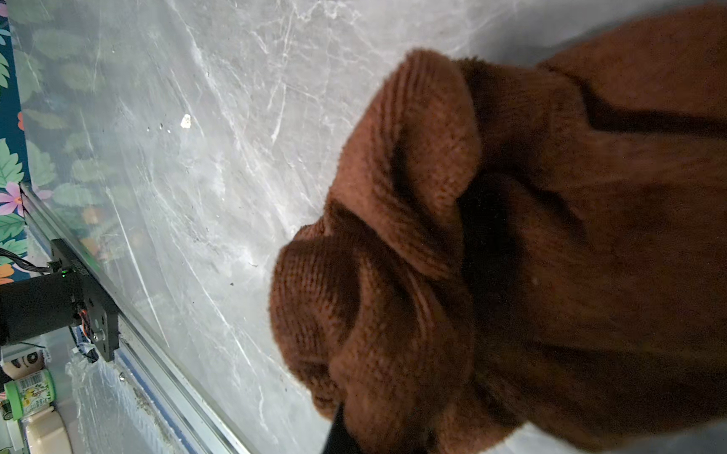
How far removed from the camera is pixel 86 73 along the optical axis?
272 millimetres

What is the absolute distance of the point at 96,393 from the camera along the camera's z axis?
41.1cm

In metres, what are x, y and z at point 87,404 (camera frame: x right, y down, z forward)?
(-0.431, 0.258, 0.451)

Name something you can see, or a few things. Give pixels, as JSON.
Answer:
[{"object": "bunched brown cloth", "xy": [495, 239]}]

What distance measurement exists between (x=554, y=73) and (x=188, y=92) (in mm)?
201

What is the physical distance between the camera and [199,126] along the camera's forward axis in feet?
0.588

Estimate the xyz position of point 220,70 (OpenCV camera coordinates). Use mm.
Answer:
(-82, -84, 159)

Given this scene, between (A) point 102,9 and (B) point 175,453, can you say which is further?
(B) point 175,453

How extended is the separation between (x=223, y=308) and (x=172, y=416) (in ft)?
0.525

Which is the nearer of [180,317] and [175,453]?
[180,317]

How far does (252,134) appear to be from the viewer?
6.02 inches

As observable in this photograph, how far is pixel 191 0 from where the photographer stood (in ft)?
0.535

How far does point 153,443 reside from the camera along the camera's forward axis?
30.9cm

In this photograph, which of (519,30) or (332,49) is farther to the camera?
(332,49)

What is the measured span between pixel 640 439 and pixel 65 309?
0.509m

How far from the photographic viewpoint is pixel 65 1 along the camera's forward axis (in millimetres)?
272

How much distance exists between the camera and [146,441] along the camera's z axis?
0.321 meters
